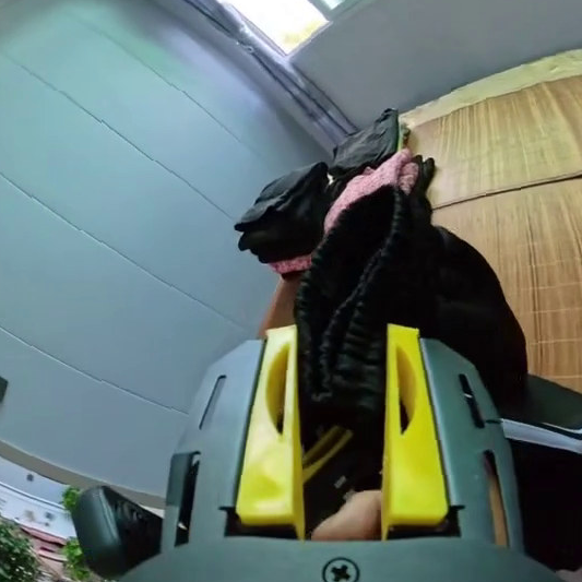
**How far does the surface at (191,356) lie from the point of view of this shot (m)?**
1.493 m

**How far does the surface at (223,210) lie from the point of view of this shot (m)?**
1.799 m

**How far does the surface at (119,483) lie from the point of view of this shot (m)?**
1.122 m

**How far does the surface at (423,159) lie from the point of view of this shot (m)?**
0.971 m

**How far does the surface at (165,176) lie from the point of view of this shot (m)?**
1.609 m

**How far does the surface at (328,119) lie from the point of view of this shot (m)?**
2.240 m

